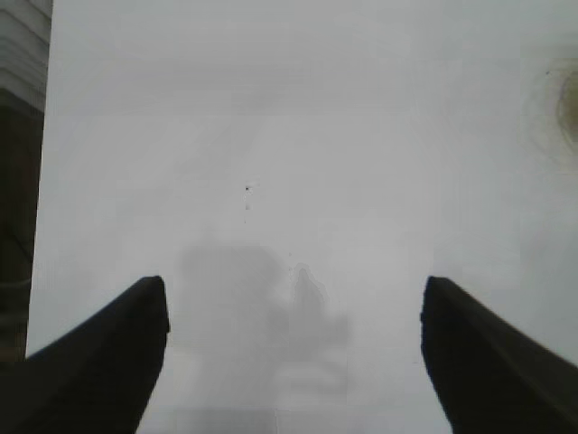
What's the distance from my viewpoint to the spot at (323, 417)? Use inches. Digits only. 16.4
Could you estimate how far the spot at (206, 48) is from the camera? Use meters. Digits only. 0.498
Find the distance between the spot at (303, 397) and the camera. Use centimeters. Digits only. 42.2
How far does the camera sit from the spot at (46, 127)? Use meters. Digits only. 0.493
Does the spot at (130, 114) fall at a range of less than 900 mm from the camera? yes
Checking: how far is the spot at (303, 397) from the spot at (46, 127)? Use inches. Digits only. 14.8
